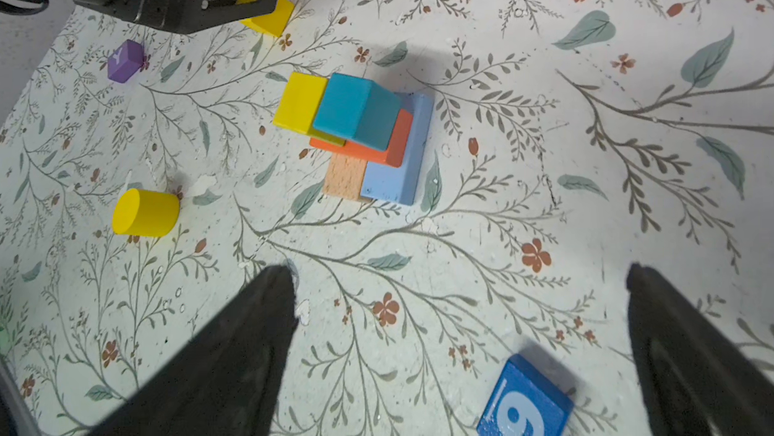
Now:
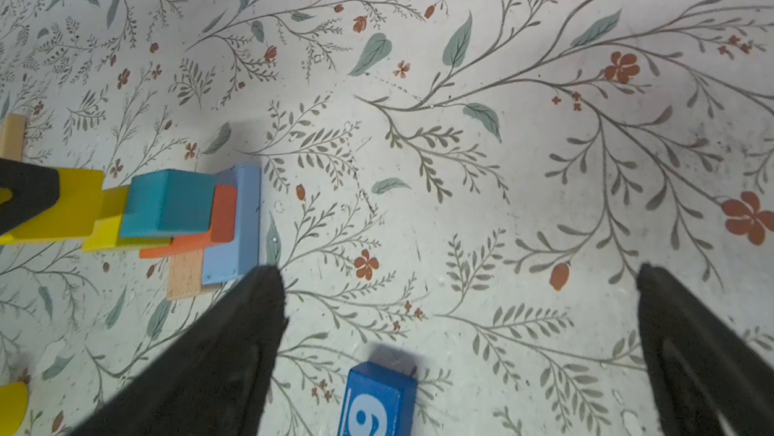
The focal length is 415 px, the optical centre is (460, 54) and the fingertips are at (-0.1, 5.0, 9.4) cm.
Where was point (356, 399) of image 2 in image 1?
[510, 393]
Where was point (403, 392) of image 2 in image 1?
[564, 413]
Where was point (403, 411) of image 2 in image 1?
[560, 431]
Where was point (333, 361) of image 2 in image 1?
[478, 333]
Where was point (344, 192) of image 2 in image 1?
[524, 167]
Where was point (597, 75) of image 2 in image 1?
out of view
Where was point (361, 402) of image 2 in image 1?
[516, 399]
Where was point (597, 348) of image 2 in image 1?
out of view
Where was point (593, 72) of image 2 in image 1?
out of view
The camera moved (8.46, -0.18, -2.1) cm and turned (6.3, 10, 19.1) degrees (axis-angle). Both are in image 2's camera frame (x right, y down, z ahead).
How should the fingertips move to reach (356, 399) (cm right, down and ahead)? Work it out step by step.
Same point in image 1: (510, 393)
Lens distortion: small
Corrected for the turn = (510, 393) rotated by (-6.3, -10, -19.1) degrees = (563, 437)
Disparity in x = 563 - 356 = 207 px
Pixels from centre = 563 - 460 = 103 px
Depth = (focal length · move right - pixels from centre · move ahead) / disparity = (415 · 8.46 - 103 · (-2.1)) / 207 = (3510.9 - (-216.3)) / 207 = 3727.2 / 207 = 18.0 cm
Right of the camera ≈ -4.5 cm
Down from the camera ≈ 14.0 cm
Offset = (right, down, depth) - fingertips = (-4.5, 14.0, 18.0) - (-0.1, 5.0, 9.4) = (-4.4, 9.0, 8.6) cm
Is that point where the fingertips would close? no
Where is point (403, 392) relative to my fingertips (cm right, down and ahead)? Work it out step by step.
Same point in image 1: (564, 413)
Lens distortion: small
Corrected for the turn = (564, 413) rotated by (-6.3, -10, -19.1) degrees = (620, 430)
Disparity in x = 620 - 403 = 217 px
Pixels from centre = 620 - 460 = 160 px
Depth = (focal length · move right - pixels from centre · move ahead) / disparity = (415 · 8.46 - 160 · (-2.1)) / 217 = (3510.9 - (-336)) / 217 = 3846.9 / 217 = 17.7 cm
Right of the camera ≈ -2.5 cm
Down from the camera ≈ 13.5 cm
Offset = (right, down, depth) - fingertips = (-2.5, 13.5, 17.7) - (-0.1, 5.0, 9.4) = (-2.4, 8.5, 8.3) cm
Is that point where the fingertips would close? no
